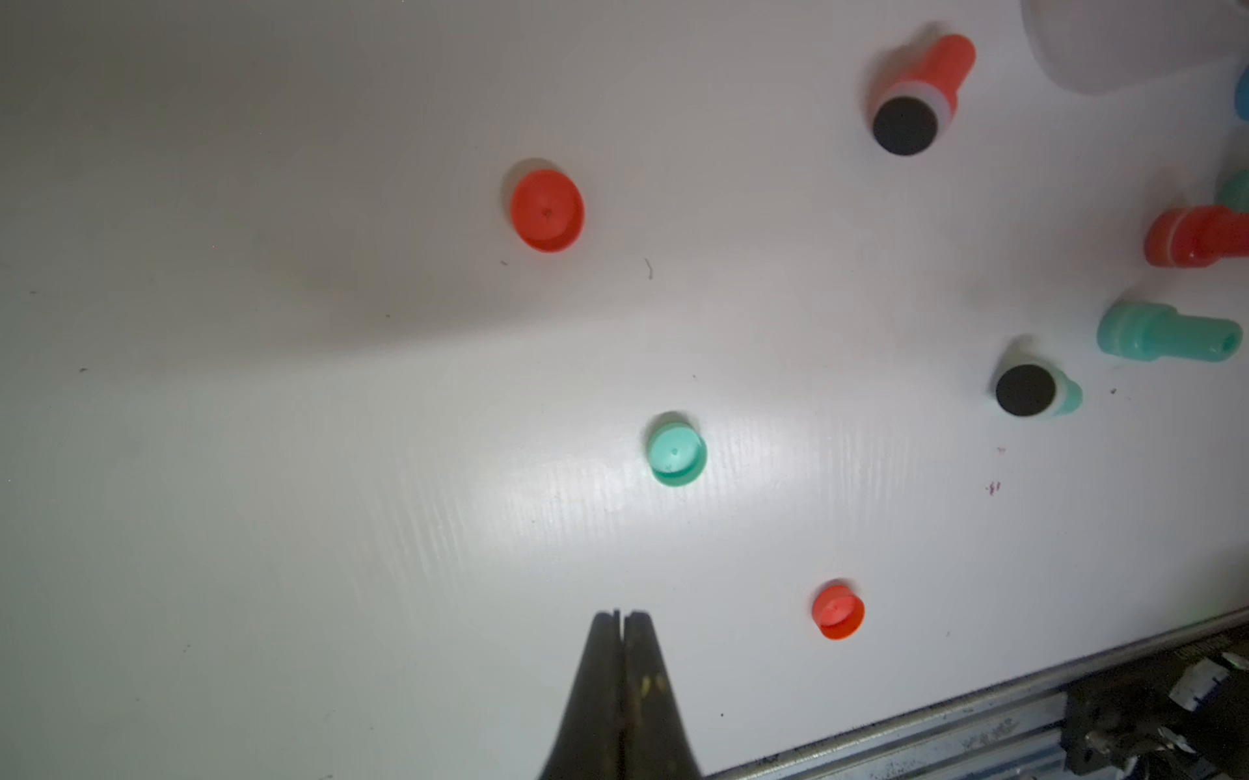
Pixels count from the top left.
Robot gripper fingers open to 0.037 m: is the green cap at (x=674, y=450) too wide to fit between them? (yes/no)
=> no
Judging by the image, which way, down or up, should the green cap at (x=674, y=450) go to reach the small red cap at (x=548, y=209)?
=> up
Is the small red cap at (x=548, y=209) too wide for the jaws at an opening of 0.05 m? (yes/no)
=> no
